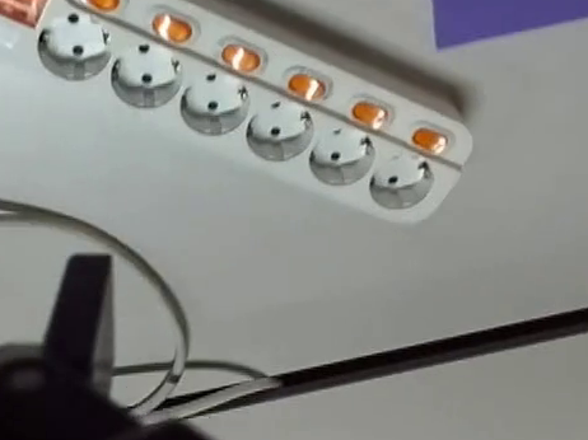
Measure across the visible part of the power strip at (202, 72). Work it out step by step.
True span: about 8.2 cm
Edges: (174, 141), (232, 2)
Span in the image = sqrt((232 - 174)^2 + (141 - 2)^2) = 151 px
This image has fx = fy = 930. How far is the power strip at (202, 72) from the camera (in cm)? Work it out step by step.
Depth = focal length * true span / span in the image = 930 * 8.2 / 151 = 50.5 cm
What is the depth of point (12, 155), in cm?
57.0
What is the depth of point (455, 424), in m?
0.730
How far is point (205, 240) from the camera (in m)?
0.616
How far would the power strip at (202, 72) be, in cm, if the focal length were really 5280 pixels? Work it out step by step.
Depth = focal length * true span / span in the image = 5280 * 8.2 / 151 = 286.7 cm
